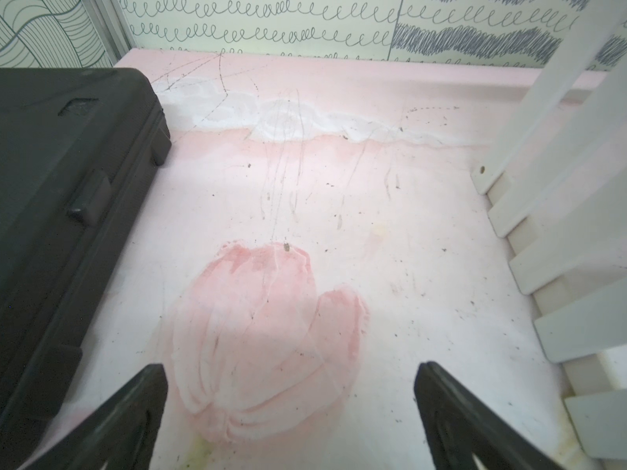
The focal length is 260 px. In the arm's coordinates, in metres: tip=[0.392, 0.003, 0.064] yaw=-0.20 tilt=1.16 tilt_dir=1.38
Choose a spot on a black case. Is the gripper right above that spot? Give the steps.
Black case: pixel (43, 147)
Going straight down, the gripper lands at: (294, 402)
Gap right in the image ≈ -0.137 m
Gap up in the image ≈ 0.105 m
Image right, in the arm's axes = (cos(yaw), sin(yaw)) = (cos(-0.20), sin(-0.20)) = (0.980, -0.199)
Image up, in the arm's axes = (-sin(yaw), cos(yaw)) = (0.199, 0.980)
Move = gap right × image right + gap up × image up = -0.137 × (0.980, -0.199) + 0.105 × (0.199, 0.980) = (-0.113, 0.130) m
New position = tip + move = (0.392, 0.003) + (-0.113, 0.130) = (0.279, 0.133) m
Distance to move = √((-0.113)² + 0.130²) = 0.172 m
Lined up (within 0.02 m)? 0.172 ≥ 0.02, so no
